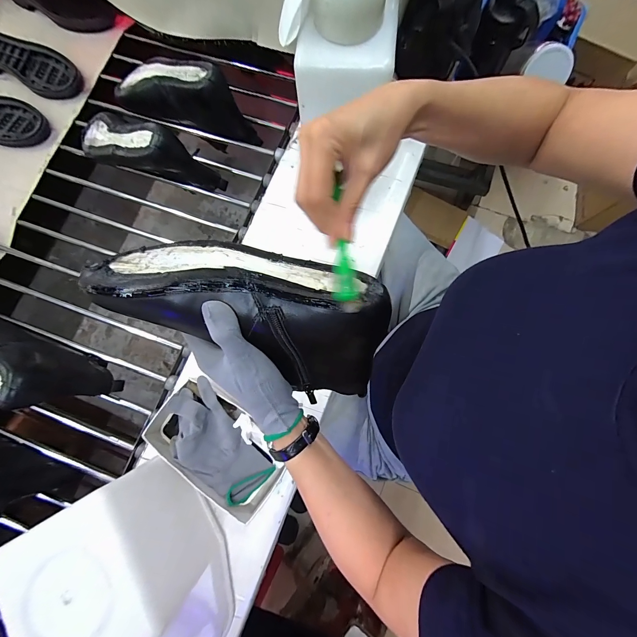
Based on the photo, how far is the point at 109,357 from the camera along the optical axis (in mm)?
535

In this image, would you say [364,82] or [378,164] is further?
[364,82]

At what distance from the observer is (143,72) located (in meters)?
0.57

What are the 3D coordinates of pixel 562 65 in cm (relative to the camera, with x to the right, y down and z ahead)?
(50.8, -52.7, 62.8)

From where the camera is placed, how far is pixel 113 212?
72.8cm

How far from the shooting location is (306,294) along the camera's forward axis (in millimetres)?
247

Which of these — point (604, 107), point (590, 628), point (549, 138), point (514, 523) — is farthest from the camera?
point (549, 138)

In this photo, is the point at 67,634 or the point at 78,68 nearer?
the point at 67,634

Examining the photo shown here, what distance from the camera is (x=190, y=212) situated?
0.77 meters

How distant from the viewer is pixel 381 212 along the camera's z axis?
52.3cm

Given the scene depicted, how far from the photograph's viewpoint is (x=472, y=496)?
0.633 feet

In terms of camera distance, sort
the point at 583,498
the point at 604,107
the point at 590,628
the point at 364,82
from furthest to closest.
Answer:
the point at 364,82 → the point at 604,107 → the point at 583,498 → the point at 590,628

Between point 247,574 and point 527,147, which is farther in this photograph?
point 247,574

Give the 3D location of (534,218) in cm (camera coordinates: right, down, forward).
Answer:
(94.5, -43.9, 132.3)

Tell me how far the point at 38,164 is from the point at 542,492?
90.5 centimetres

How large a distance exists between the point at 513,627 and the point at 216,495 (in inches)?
14.23

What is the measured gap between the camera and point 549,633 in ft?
0.43

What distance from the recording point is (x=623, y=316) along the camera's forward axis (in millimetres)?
171

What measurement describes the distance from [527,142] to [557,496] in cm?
32.1

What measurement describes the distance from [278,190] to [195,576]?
1.846ft

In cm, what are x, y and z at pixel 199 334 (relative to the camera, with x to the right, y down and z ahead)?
(-10.5, 1.4, 26.6)

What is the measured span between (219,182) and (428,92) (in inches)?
17.55

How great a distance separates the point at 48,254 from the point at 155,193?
0.30m
